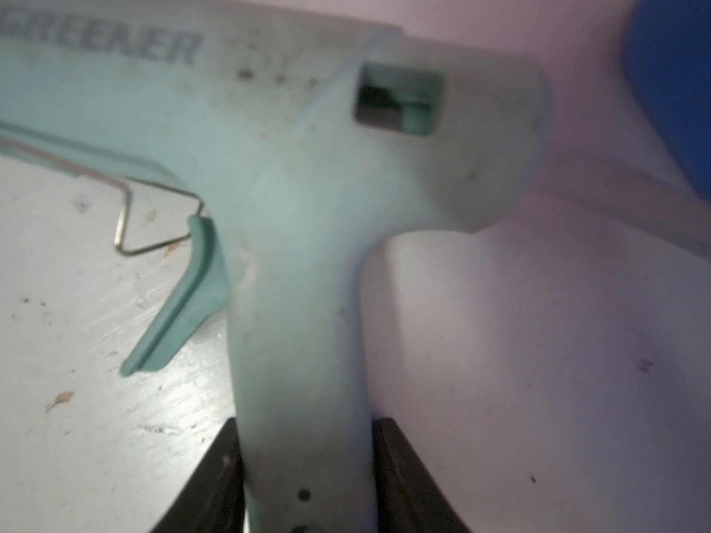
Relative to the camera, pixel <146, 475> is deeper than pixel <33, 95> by 3.8 cm.
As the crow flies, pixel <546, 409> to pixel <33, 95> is 16.1 cm.
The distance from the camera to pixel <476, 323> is 10.5 cm.
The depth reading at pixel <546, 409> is 10.7 cm.
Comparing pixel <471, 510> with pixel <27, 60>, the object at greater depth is pixel <471, 510>.
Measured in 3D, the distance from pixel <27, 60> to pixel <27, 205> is 5.8 cm.
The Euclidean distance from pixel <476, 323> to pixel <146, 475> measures 12.2 cm.
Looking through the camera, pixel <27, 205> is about 8.7 cm away.
